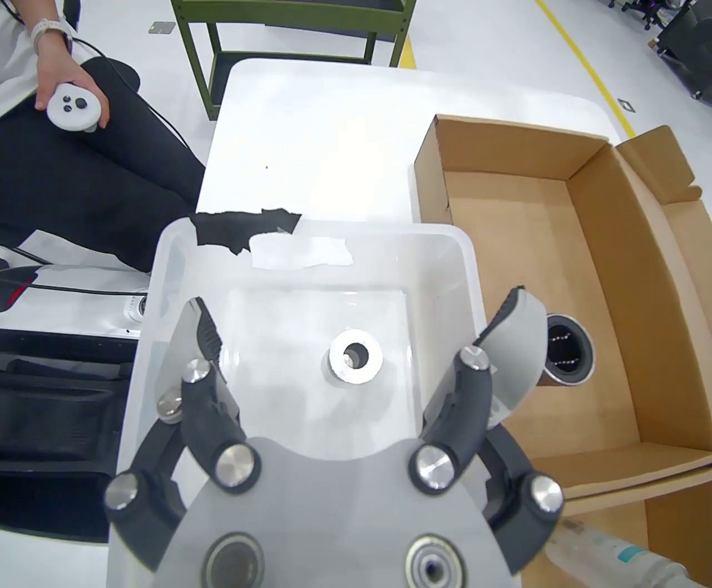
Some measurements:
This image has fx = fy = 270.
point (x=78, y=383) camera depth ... 47.5 centimeters.
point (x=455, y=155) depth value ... 29.0 centimeters.
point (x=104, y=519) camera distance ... 38.0 centimeters.
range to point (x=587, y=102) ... 39.4 centimeters.
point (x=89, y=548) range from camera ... 32.3 centimeters.
